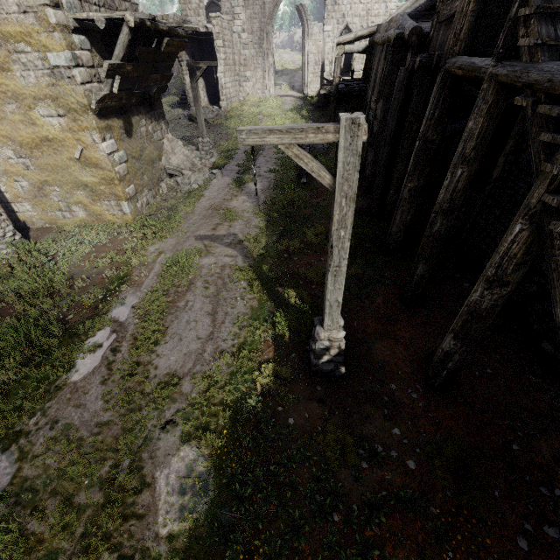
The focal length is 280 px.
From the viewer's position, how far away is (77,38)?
8.55 m

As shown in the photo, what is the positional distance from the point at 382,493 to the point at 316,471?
106cm

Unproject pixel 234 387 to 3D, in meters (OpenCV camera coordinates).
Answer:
(-0.96, 2.24, 5.84)

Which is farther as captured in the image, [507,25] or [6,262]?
[6,262]

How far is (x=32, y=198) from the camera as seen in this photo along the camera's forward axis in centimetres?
1108

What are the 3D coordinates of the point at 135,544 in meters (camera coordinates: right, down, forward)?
(-2.05, 3.74, 3.96)

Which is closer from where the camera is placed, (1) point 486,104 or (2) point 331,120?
(1) point 486,104

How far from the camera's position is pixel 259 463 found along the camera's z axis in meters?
4.74

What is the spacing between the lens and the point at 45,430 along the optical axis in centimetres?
524

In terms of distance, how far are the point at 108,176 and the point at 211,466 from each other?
34.2ft

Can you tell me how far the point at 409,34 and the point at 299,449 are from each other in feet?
36.1

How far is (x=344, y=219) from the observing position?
3980 mm

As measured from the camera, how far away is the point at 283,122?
21141mm

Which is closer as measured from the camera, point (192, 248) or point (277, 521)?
point (277, 521)

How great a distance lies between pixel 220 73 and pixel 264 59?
20.6ft

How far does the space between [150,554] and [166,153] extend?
1506 centimetres

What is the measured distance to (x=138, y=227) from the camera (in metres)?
10.9

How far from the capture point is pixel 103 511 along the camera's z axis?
168 inches

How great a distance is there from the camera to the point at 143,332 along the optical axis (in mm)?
7000

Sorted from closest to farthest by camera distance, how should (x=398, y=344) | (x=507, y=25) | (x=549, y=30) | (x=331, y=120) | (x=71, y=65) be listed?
1. (x=549, y=30)
2. (x=507, y=25)
3. (x=398, y=344)
4. (x=71, y=65)
5. (x=331, y=120)

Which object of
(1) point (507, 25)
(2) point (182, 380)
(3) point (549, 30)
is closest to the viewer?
(3) point (549, 30)

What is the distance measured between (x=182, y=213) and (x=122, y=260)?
3.44 metres

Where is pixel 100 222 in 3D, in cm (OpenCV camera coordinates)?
(-746, -238, 1161)
